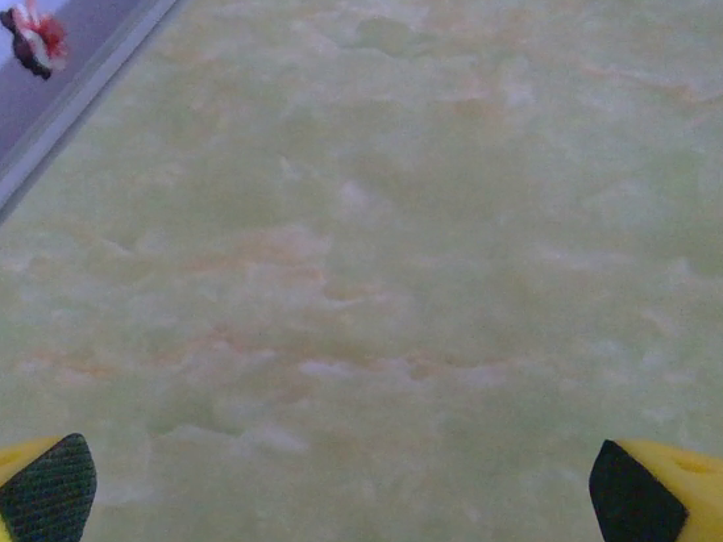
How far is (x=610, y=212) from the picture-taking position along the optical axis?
191 millimetres

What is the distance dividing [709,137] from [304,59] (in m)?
0.175

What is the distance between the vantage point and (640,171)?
20.1 cm

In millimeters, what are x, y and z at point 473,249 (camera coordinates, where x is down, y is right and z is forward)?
(-8, 40, 186)

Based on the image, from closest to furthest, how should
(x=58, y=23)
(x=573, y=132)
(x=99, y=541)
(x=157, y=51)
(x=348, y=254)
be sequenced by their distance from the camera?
(x=99, y=541)
(x=348, y=254)
(x=573, y=132)
(x=157, y=51)
(x=58, y=23)

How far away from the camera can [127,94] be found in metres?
0.242

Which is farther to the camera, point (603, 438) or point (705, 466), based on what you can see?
point (603, 438)

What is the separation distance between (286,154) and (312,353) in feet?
0.297

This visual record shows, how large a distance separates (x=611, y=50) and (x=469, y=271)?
0.138 meters

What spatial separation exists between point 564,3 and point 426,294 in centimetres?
18.0

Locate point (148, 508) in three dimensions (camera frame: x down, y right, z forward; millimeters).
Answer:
(68, -61, 145)

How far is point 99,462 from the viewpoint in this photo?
15.2 centimetres

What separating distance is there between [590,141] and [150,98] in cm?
19.6

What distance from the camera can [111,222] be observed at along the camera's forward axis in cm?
20.1

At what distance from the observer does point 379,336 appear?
17.0cm

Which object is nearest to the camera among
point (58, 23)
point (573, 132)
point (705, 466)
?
point (705, 466)

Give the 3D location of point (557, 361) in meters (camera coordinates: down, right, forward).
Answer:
(0.028, 0.061, 0.163)

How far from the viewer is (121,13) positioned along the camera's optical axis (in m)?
0.319

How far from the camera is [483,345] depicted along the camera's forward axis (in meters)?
0.167

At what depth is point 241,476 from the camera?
0.149 m

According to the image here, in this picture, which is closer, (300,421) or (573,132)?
(300,421)

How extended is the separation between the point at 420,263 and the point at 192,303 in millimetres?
82

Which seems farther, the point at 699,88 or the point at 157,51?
the point at 157,51
